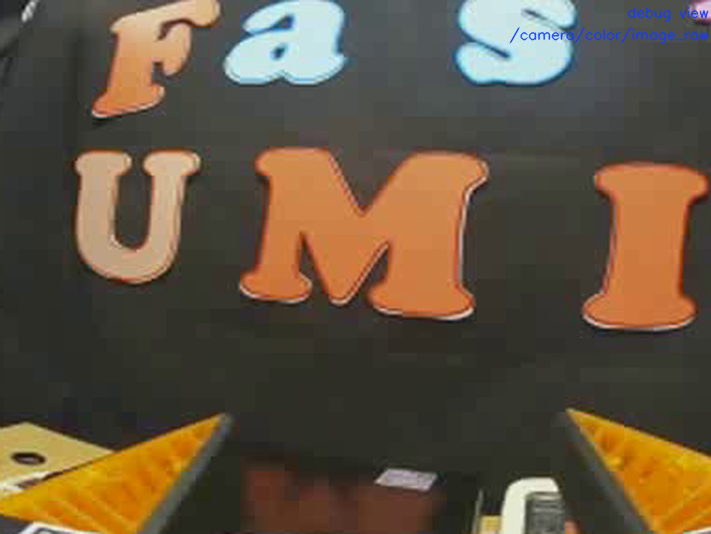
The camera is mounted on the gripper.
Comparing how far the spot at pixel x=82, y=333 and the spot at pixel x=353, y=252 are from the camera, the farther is the spot at pixel x=82, y=333.
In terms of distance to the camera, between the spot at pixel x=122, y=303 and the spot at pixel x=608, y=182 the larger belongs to the spot at pixel x=122, y=303.
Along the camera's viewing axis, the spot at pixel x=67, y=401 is 1101 mm out.
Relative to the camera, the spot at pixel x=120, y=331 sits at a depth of 1054 mm.
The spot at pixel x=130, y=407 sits 1048 mm from the camera.
